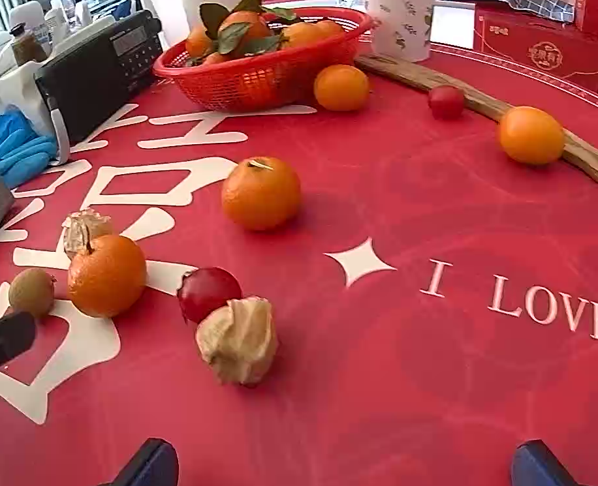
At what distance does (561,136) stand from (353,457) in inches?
7.35

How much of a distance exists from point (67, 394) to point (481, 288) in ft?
0.57

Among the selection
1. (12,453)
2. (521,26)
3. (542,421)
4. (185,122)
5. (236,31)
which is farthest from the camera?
(521,26)

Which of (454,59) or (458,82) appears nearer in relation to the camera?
(458,82)

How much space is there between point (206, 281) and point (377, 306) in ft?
0.20

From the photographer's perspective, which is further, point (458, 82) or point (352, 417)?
point (458, 82)

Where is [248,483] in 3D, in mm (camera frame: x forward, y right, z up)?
(106, -17, -71)

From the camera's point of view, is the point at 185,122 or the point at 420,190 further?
the point at 185,122

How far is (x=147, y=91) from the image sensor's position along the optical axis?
396 millimetres

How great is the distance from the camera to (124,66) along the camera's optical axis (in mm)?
361

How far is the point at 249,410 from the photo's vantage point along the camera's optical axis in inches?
4.87

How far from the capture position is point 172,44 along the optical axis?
1.377ft

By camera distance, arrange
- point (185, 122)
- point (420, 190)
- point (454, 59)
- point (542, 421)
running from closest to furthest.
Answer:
point (542, 421) < point (420, 190) < point (185, 122) < point (454, 59)

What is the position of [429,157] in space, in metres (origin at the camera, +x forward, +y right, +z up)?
(0.209, 0.069, 0.049)

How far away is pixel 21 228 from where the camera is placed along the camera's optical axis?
253mm

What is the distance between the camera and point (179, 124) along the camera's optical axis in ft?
0.99

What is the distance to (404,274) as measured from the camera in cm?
15.3

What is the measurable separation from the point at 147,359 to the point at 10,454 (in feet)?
0.27

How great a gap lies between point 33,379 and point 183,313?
3.47 inches

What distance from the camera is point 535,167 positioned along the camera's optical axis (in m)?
0.19

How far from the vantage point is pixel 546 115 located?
0.18 metres

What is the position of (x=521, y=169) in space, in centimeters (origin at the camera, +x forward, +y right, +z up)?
(19.3, 11.7, 4.5)

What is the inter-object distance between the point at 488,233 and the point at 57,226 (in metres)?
0.26
